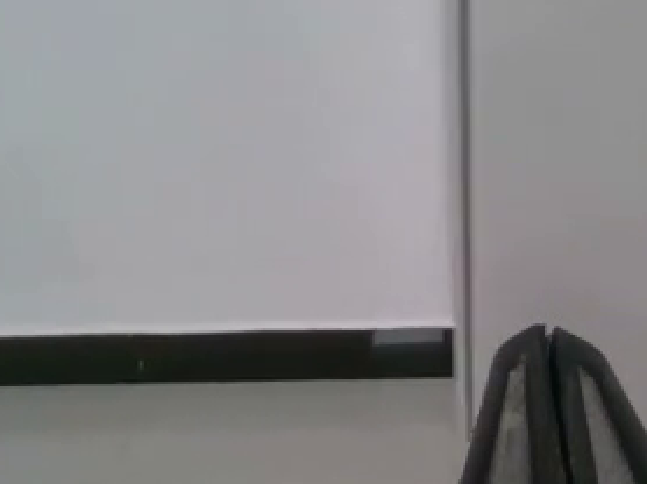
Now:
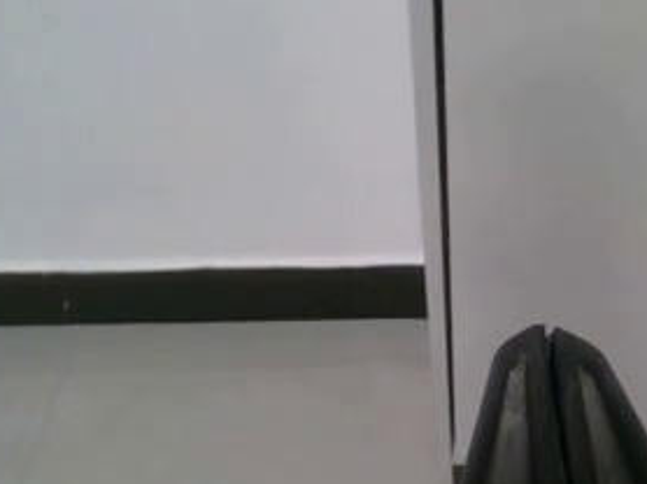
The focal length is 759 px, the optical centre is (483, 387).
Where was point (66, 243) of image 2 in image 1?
[150, 309]
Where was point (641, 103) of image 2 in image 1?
[605, 145]
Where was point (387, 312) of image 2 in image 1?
[415, 372]
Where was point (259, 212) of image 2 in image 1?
[310, 282]
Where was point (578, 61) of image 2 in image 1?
[562, 116]
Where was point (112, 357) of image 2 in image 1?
[179, 406]
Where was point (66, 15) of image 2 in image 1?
[178, 126]
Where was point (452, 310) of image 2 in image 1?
[476, 307]
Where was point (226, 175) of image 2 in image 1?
[287, 251]
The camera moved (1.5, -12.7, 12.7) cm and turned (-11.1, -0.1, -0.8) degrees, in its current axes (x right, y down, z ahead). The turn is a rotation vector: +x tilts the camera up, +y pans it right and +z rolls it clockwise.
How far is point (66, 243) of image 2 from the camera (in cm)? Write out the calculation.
In image 1: (150, 309)
Lens distortion: small
Without the rotation = (150, 309) rotated by (11.1, 0.1, 0.8) degrees = (140, 151)
Disparity in y = 151 - 243 = -92 px
Pixels from centre = 151 - 387 = -236 px
Depth = (focal length * move down - pixels from centre * move ahead) / disparity = (759 * (-12.7) - (-236) * 12.7) / (-92) = (-9639.3 - (-2997.2)) / (-92) = -6642.1 / (-92) = 72.2 cm
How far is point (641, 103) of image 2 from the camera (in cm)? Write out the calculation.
In image 1: (605, 145)
Lens distortion: small
Without the rotation = (605, 145) rotated by (11.1, 0.1, 0.8) degrees = (622, -28)
Disparity in y = -28 - 103 = -131 px
Pixels from centre = -28 - 387 = -415 px
Depth = (focal length * move down - pixels from centre * move ahead) / disparity = (759 * (-12.7) - (-415) * 12.7) / (-131) = (-9639.3 - (-5270.5)) / (-131) = -4368.8 / (-131) = 33.3 cm
